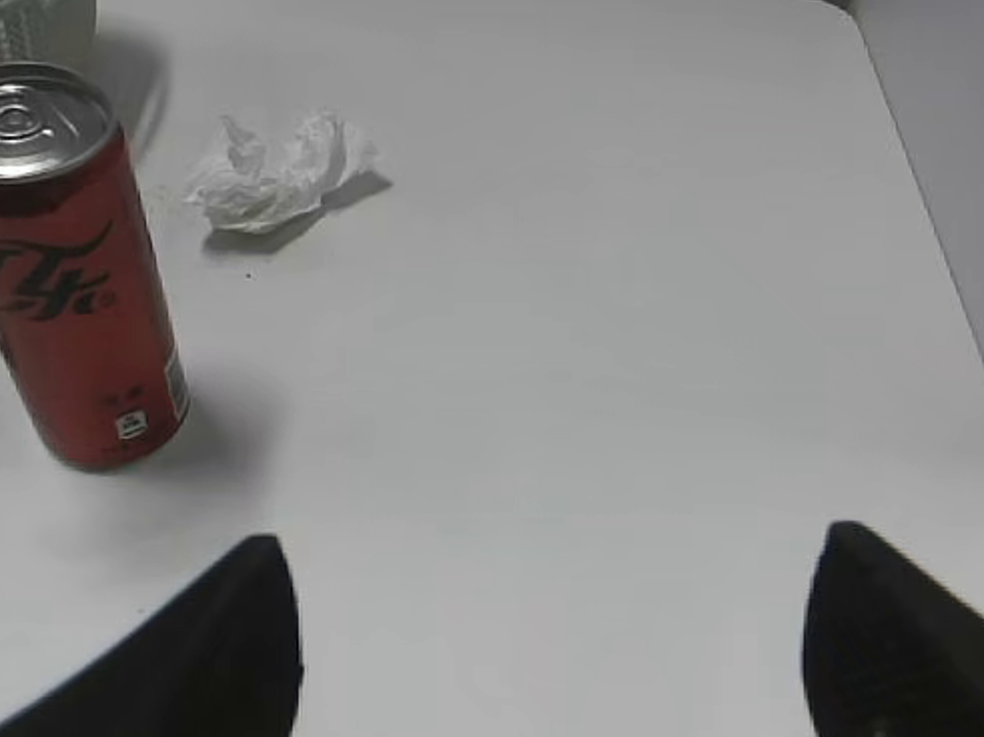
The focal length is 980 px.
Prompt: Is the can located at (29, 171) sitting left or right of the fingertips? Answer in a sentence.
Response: Relative to the gripper, the can located at (29, 171) is on the left.

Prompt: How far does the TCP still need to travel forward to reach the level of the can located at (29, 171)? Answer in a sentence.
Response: The gripper's remaining advance to be level with the can located at (29, 171) is 176 mm.

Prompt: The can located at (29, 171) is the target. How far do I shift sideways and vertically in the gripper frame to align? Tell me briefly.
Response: Move the gripper 141 mm left and 20 mm up.

